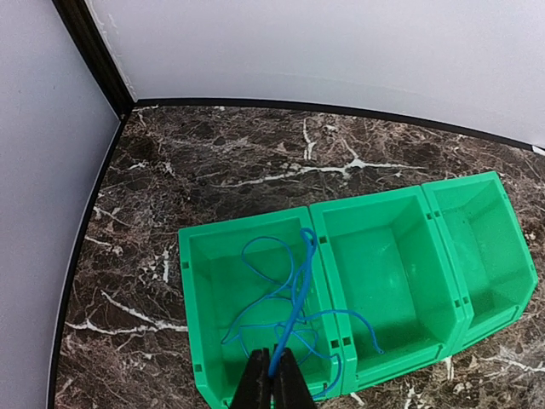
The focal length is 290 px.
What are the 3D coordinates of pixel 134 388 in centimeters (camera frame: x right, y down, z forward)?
(-14.7, 20.7, 26.3)

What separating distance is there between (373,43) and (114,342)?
49.2cm

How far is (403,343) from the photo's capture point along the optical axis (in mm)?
274

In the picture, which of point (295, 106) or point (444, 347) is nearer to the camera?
point (444, 347)

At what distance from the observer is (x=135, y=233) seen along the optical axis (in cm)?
34.3

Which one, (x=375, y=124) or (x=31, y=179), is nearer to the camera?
(x=31, y=179)

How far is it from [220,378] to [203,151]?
0.284m

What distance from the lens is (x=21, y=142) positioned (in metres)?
0.264

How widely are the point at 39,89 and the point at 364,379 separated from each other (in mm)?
495

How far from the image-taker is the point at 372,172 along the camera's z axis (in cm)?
36.6

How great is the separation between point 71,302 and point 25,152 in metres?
0.199

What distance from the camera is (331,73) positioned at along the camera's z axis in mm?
384

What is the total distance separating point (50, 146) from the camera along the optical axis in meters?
0.318

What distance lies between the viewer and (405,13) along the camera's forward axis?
274mm

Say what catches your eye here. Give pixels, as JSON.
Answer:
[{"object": "light blue cable", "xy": [294, 298]}, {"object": "green bin", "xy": [204, 281]}]

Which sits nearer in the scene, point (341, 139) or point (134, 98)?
point (341, 139)

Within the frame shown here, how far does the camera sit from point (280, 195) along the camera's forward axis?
14.08 inches

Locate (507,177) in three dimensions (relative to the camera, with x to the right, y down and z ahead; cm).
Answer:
(39.2, -4.5, 35.8)
